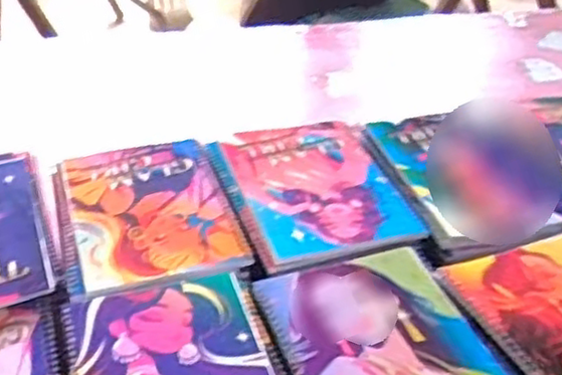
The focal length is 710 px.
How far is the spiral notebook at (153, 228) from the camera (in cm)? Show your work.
Opposite edges: (62, 248), (236, 215)
Physical size ≈ 17.1 cm
Size in pixels = √((236 − 62)² + (248 − 215)²) = 177 px
Depth = focal length × physical size ÷ size in pixels = 710 × 17.1 ÷ 177 = 68.6 cm
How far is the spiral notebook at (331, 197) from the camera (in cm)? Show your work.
Opposite edges: (207, 145), (427, 234)
Physical size ≈ 24.0 cm
Size in pixels = √((427 − 207)² + (234 − 145)²) = 237 px
Depth = focal length × physical size ÷ size in pixels = 710 × 24.0 ÷ 237 = 71.9 cm
